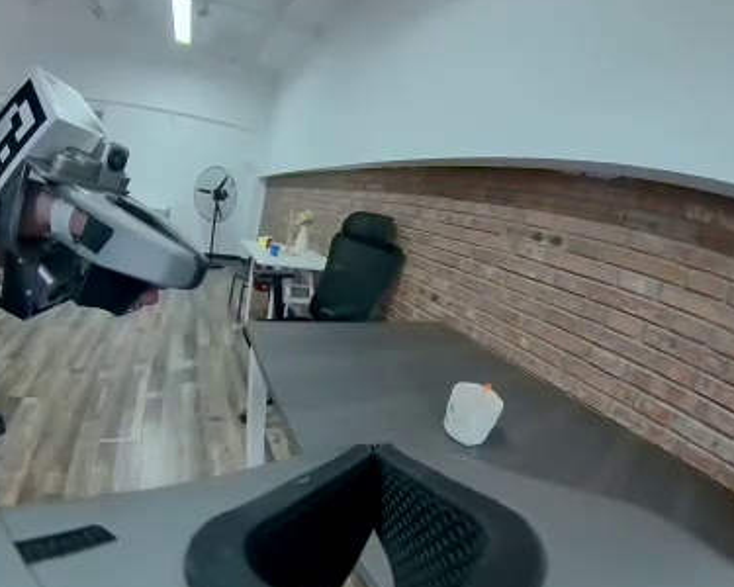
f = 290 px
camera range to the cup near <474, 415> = 0.47 m
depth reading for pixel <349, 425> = 0.49 m
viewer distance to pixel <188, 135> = 3.40 m
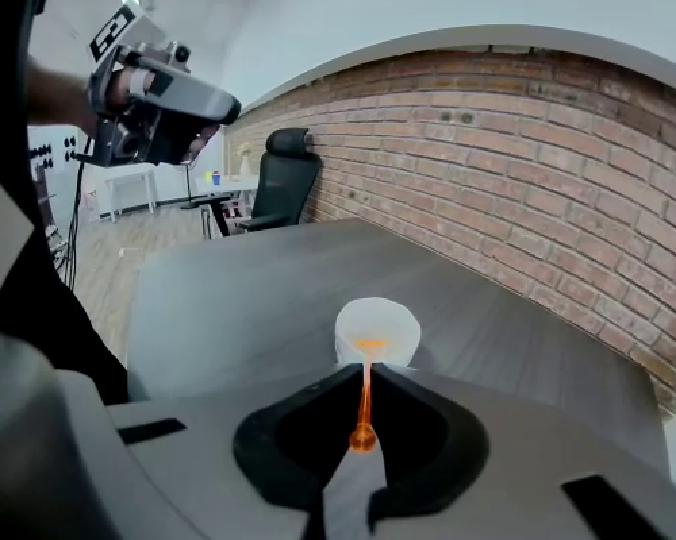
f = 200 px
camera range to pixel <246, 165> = 1.67 m
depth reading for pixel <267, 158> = 1.21 m
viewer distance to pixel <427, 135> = 0.54 m
